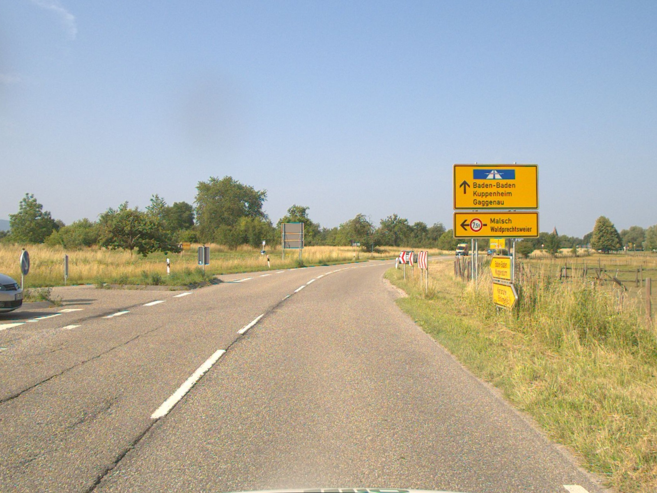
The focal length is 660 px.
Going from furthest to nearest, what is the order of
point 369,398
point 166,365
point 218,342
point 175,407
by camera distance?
point 218,342 → point 166,365 → point 369,398 → point 175,407

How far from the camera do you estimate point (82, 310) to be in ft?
54.2

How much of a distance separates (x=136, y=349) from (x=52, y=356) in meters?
1.22

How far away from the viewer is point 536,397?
6.68 metres

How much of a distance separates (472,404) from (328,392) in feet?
5.20

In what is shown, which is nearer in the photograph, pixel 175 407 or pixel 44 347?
pixel 175 407

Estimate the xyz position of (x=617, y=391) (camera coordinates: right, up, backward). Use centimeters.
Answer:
(331, -158, -763)

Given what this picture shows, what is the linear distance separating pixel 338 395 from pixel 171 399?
174 centimetres

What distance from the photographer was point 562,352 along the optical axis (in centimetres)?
1095

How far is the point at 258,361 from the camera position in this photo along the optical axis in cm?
924

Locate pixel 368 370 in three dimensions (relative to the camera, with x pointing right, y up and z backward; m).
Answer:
(0.52, -1.54, -8.62)

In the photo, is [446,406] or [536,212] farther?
[536,212]

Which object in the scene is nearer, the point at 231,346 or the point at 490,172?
the point at 231,346

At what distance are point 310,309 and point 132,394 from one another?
10674 mm

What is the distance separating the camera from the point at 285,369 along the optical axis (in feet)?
28.6

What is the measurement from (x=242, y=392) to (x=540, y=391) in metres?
3.13

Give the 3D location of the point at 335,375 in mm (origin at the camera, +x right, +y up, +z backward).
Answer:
(84, -1538, -8301)

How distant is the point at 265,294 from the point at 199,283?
3774 millimetres

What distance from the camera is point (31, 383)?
24.6 ft

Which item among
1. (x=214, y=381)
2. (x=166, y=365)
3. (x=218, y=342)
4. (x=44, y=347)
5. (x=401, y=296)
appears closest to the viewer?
(x=214, y=381)

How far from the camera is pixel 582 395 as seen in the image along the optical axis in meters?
6.75

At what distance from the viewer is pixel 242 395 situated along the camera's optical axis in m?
7.17

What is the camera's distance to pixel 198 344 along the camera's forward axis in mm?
11001
